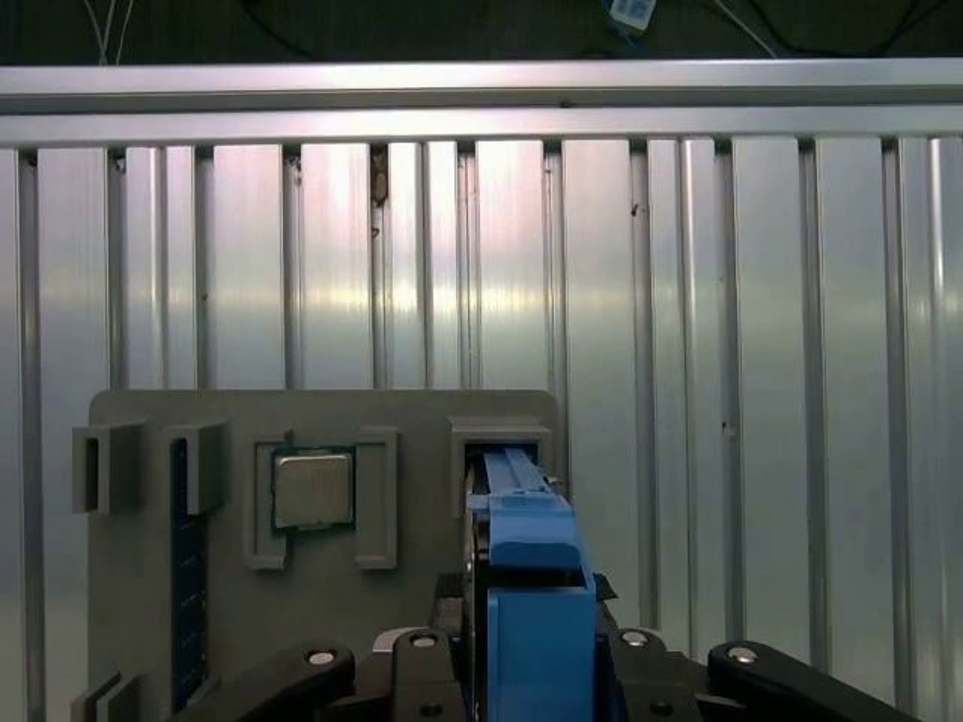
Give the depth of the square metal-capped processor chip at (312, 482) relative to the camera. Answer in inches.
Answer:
10.0 in
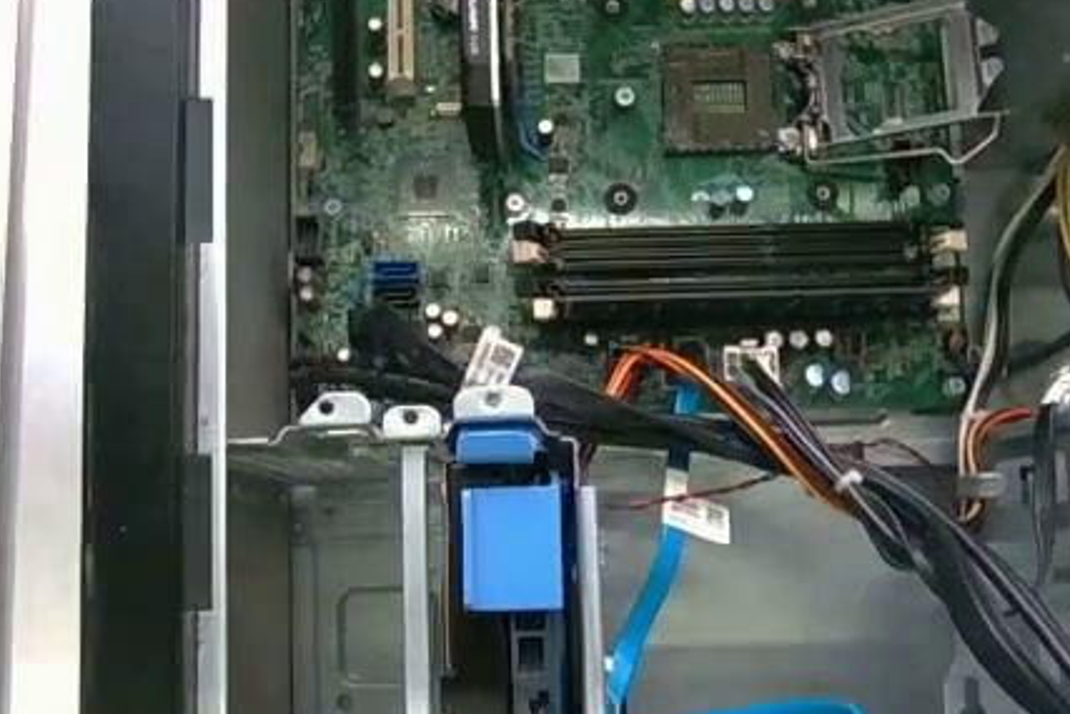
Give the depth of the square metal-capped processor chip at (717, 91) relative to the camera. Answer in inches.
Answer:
14.8 in
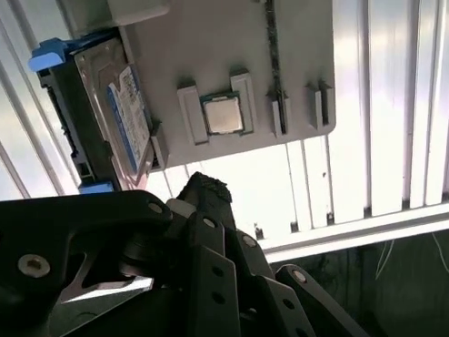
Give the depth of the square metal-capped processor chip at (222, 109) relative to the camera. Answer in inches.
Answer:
12.8 in
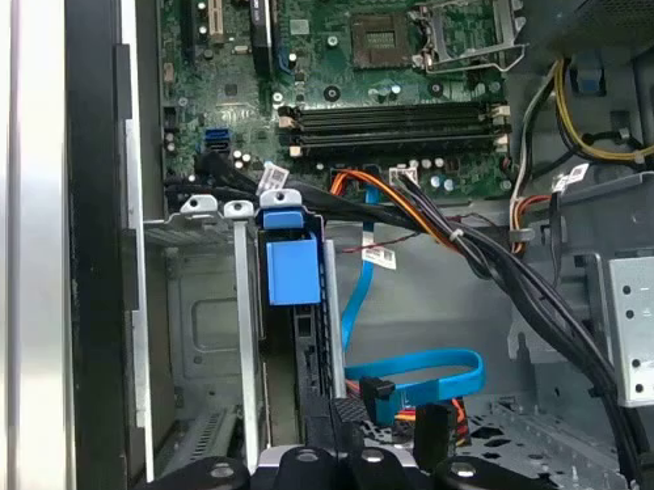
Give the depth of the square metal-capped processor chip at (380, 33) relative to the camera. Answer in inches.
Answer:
15.0 in
